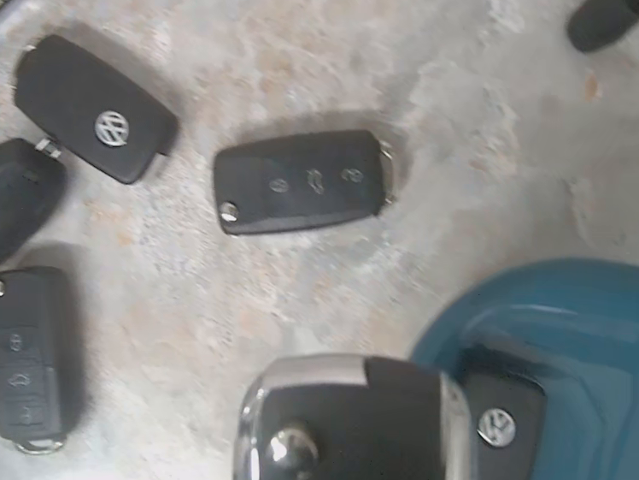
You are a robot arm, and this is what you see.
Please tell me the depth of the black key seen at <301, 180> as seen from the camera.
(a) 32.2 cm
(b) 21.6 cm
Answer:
(b) 21.6 cm
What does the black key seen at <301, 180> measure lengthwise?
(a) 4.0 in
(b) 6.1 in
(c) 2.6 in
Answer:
(c) 2.6 in
